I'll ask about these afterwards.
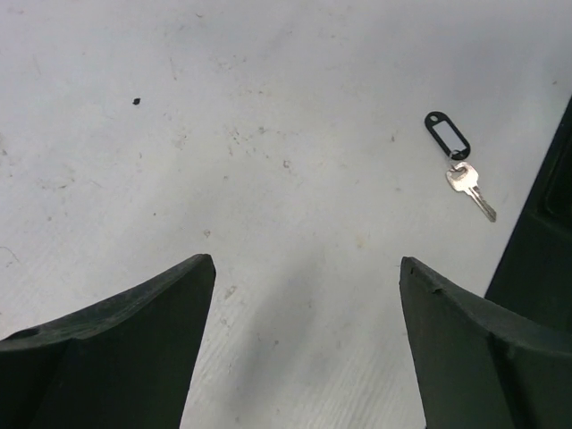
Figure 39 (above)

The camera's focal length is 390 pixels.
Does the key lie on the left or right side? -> right
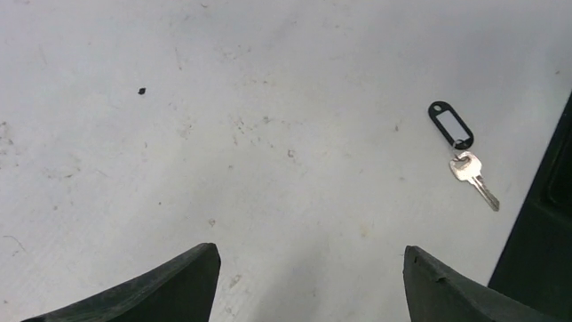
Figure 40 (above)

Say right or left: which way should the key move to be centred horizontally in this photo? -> left
